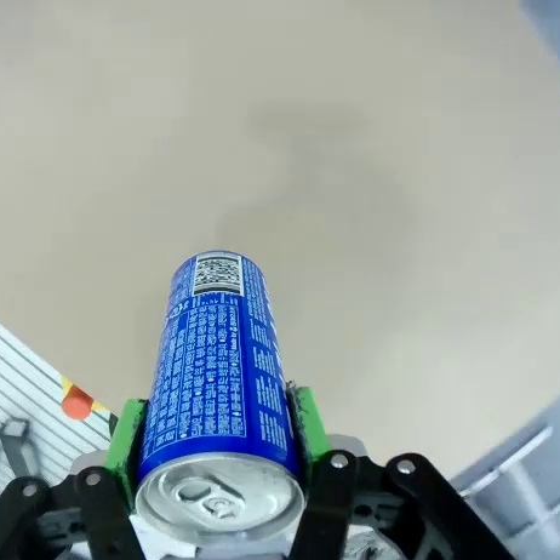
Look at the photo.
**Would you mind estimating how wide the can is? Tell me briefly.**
Around 4.5 cm, I'd say.

